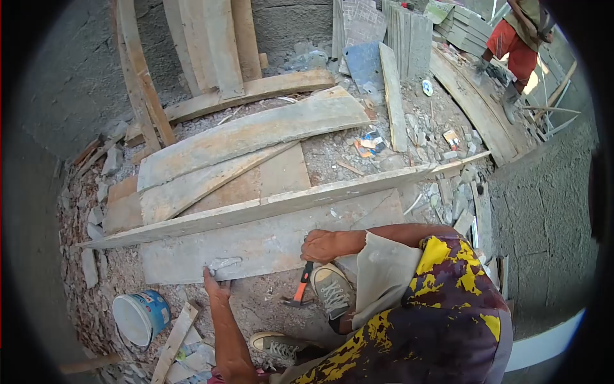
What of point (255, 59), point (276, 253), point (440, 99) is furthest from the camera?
point (440, 99)

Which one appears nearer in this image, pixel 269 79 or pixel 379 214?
pixel 379 214

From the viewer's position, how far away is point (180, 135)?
76.1 cm

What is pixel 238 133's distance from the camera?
0.63m

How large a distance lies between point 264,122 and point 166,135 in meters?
0.42

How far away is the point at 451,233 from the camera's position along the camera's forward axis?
0.904ft

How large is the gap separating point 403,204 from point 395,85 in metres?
0.52

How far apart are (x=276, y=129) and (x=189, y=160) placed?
331 millimetres

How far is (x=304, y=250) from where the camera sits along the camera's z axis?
0.47 m

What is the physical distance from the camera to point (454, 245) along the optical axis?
0.25 meters

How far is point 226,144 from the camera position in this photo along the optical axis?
623 millimetres

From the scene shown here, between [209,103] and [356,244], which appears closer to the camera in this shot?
[356,244]

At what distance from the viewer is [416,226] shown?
333mm

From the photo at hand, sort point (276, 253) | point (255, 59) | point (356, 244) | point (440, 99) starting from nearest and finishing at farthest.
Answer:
point (356, 244), point (276, 253), point (255, 59), point (440, 99)

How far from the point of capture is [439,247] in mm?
250

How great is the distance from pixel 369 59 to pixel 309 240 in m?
0.85

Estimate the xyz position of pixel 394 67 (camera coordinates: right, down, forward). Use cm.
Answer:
(41.9, -59.4, 71.4)

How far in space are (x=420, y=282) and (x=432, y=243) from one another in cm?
7.0

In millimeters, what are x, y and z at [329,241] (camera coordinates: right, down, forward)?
(54, 105, 430)

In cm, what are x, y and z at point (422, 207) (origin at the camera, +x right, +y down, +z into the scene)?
(44.6, 4.9, 65.1)

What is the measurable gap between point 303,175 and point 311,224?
160 millimetres

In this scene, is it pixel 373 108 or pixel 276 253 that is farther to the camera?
pixel 373 108

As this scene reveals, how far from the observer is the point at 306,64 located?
33.60 inches
